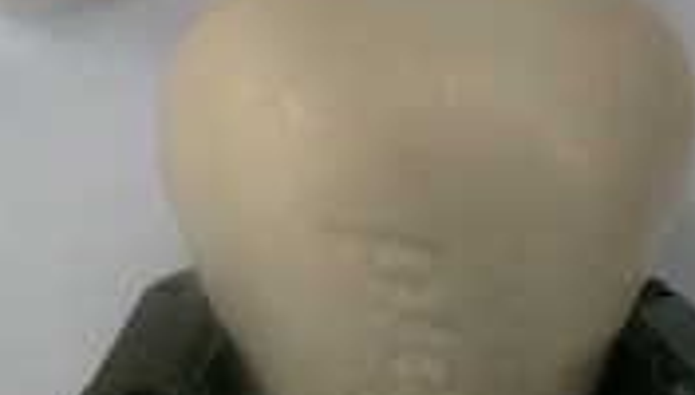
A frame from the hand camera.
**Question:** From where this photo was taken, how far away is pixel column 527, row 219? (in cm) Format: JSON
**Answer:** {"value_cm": 6.5}

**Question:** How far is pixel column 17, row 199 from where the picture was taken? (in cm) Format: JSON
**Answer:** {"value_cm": 16.6}

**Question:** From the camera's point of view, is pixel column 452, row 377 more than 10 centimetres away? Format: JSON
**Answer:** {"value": false}

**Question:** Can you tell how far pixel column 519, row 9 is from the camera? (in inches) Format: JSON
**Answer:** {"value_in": 2.7}

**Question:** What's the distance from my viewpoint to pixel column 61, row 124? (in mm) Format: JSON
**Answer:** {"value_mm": 167}

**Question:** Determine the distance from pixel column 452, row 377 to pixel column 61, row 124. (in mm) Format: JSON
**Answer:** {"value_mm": 121}

